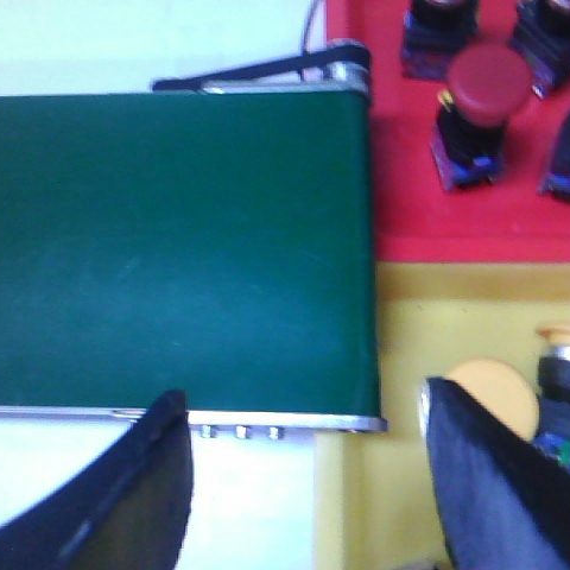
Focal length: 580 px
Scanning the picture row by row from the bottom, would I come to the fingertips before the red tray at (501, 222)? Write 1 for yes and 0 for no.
1.
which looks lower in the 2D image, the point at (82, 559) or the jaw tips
The point at (82, 559) is lower in the 2D image.
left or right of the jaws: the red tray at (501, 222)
Right for the red tray at (501, 222).
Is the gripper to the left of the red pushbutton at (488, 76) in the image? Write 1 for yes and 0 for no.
1
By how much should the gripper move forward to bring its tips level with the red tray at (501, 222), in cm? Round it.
Still 21 cm.
